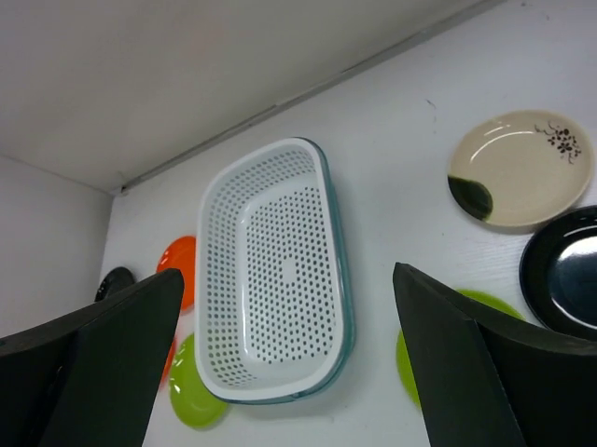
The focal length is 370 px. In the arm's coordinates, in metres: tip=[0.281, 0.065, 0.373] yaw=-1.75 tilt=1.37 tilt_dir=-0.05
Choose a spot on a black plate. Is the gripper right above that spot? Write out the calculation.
Black plate: pixel (558, 264)
Spot straight below the gripper: (472, 356)
Gap right in the picture ≈ 0.106 m
Gap up in the picture ≈ 0.082 m
Picture right, in the arm's axes = (cos(yaw), sin(yaw)) = (cos(-1.75), sin(-1.75)) = (-0.178, -0.984)
Picture up, in the arm's axes = (-sin(yaw), cos(yaw)) = (0.984, -0.178)
Move = gap right × picture right + gap up × picture up = 0.106 × (-0.178, -0.984) + 0.082 × (0.984, -0.178) = (0.062, -0.119) m
New position = tip + move = (0.281, 0.065) + (0.062, -0.119) = (0.343, -0.054) m
Length of the move = √(0.062² + (-0.119)²) = 0.134 m
Lined up (within 0.02 m)? 0.134 ≥ 0.02, so no
